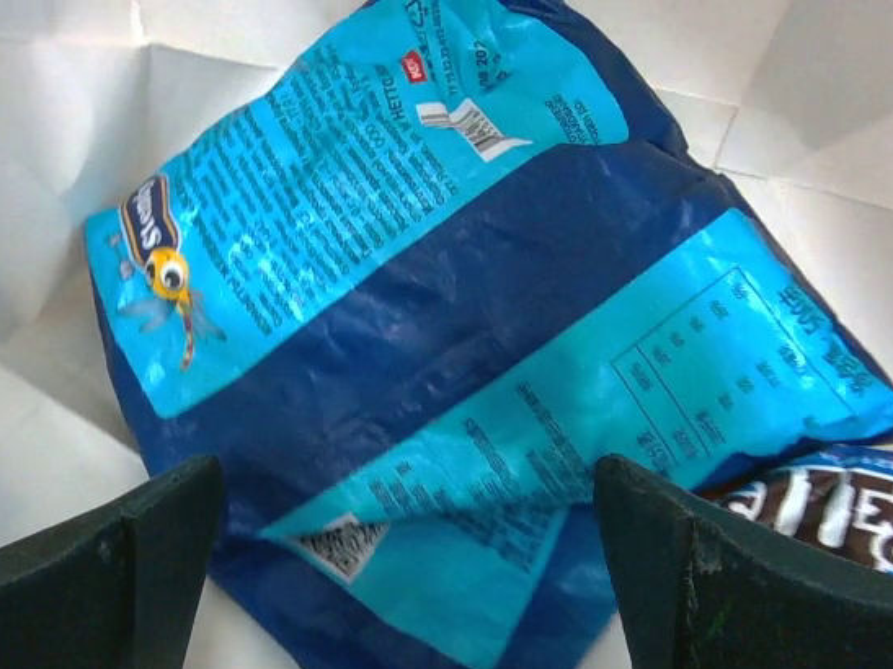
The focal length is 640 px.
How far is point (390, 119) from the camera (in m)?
0.155
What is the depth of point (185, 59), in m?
0.240
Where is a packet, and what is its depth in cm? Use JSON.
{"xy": [443, 276], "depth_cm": 14.5}
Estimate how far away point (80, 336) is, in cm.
21.3
